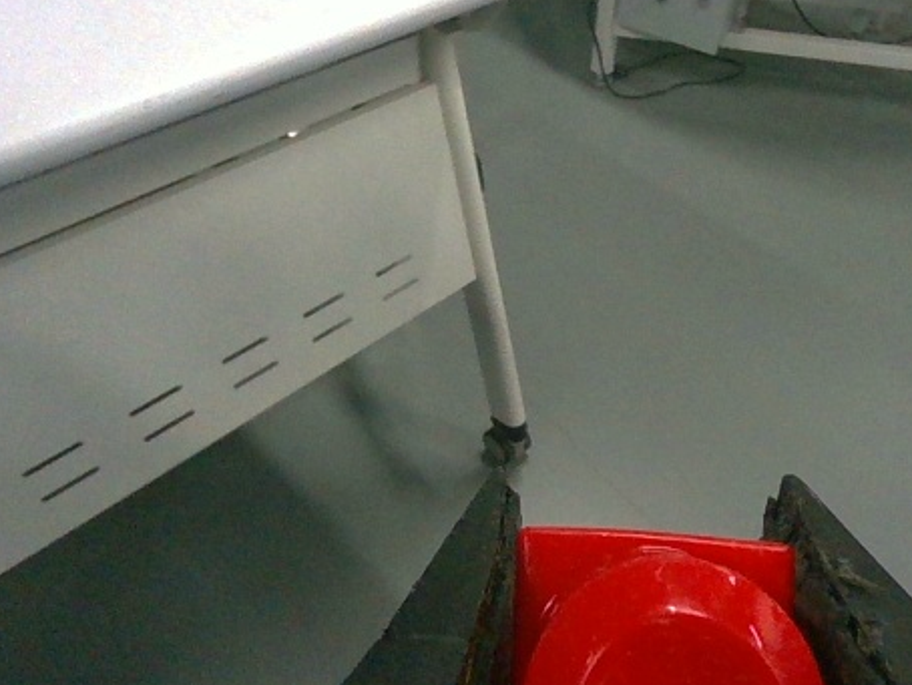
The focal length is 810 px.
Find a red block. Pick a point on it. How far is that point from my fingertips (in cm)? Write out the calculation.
Where the fingertips would meet: pixel (636, 498), depth ≈ 10.1 cm
Red block: pixel (659, 655), depth ≈ 7.0 cm
Forward = object depth - fingertip depth = 7.0 - 10.1 = -3.1 cm
Right of the fingertips ≈ -0.1 cm
Down from the fingertips ≈ 0.7 cm
Distance = √(forward² + right² + down²) = √((-3.1)² + (-0.1)² + 0.7²) = 3.2 cm
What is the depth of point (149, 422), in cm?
74.6
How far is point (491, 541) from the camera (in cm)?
8.3
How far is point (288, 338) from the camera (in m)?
0.82
